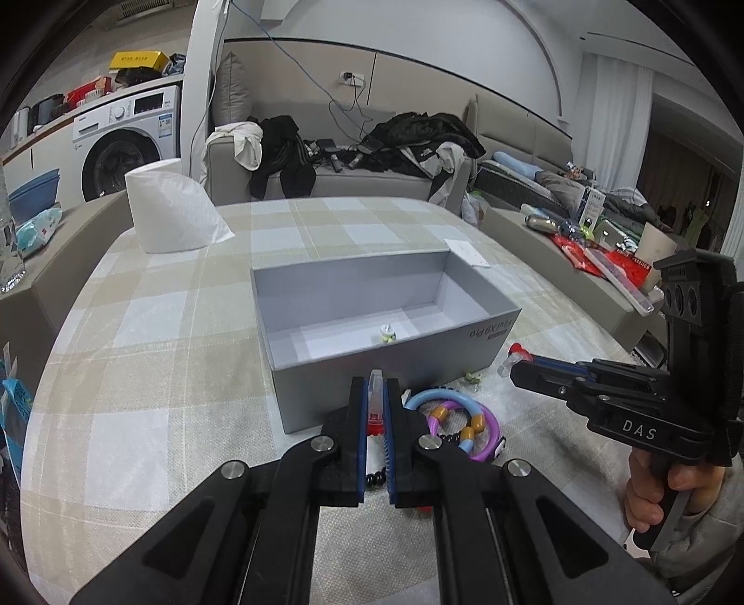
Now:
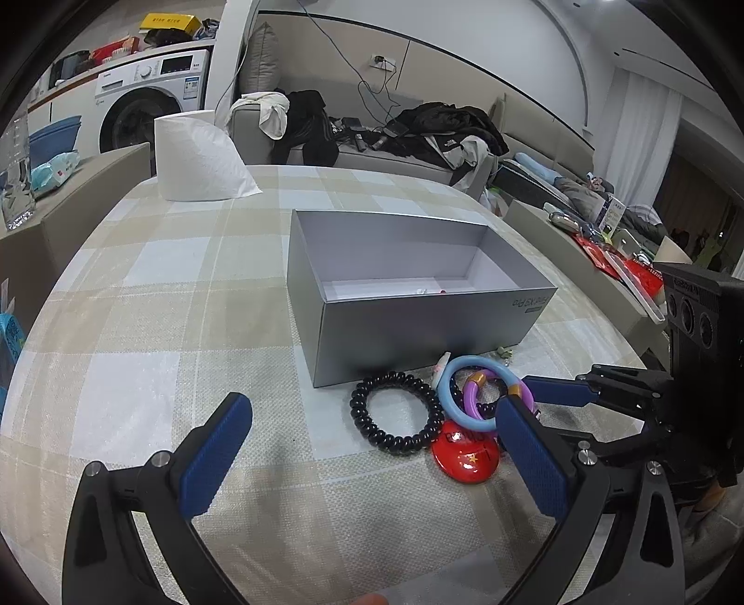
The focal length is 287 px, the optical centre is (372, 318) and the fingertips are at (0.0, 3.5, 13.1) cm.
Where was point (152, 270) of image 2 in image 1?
[138, 329]
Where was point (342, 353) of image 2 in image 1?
[303, 405]
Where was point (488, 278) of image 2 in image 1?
[456, 303]
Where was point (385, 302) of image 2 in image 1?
[335, 360]
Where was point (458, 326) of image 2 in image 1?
[417, 364]
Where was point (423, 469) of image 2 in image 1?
[388, 501]
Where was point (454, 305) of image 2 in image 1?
[408, 349]
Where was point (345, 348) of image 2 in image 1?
[304, 401]
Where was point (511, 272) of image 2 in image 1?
[477, 296]
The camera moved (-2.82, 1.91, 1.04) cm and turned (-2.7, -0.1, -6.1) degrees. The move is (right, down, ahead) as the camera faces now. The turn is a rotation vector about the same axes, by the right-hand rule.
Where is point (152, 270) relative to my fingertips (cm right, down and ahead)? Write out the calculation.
Same point in image 1: (138, 329)
Lens distortion: too large to triangulate
Depth: about 19.4 cm
Right of the camera: about -19.1 cm
Down from the camera: about -4.1 cm
Offset = (right, down, depth) - fingertips = (-19.1, -4.1, 19.4) - (0.0, 3.5, 13.1) = (-19.1, -7.6, 6.3) cm
Is that point where the fingertips would close? no
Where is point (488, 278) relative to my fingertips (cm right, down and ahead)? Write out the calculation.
Same point in image 1: (456, 303)
Lens distortion: too large to triangulate
Depth: about 25.9 cm
Right of the camera: about 11.2 cm
Down from the camera: about -3.8 cm
Offset = (right, down, depth) - fingertips = (11.2, -3.8, 25.9) - (0.0, 3.5, 13.1) = (11.2, -7.3, 12.8) cm
Is that point where the fingertips would close? no
